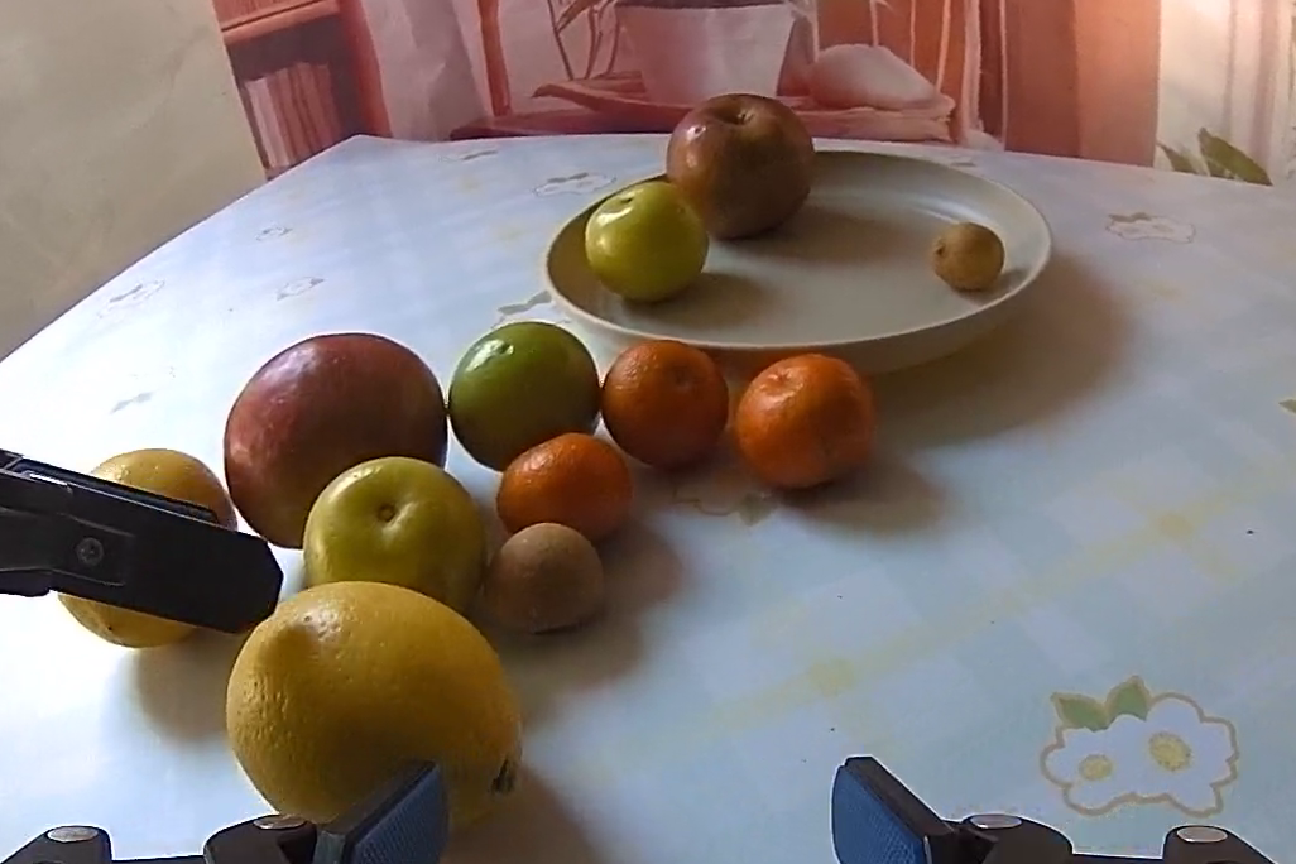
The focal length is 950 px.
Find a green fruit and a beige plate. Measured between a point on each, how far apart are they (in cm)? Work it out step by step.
Green fruit: at (524, 387), depth ≈ 26.5 cm
Beige plate: at (846, 278), depth ≈ 35.3 cm
Offset in the image plane ≈ 12.9 cm
Depth offset = 35.3 - 26.5 = 8.8 cm
Distance = √(offset in the image plane² + depth offset²) = √(12.9² + 8.8²) = 15.6 cm
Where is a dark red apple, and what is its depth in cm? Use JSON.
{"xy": [335, 404], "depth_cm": 24.4}
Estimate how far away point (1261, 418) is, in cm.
25.8
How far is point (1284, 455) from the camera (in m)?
0.243
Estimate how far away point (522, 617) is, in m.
0.232
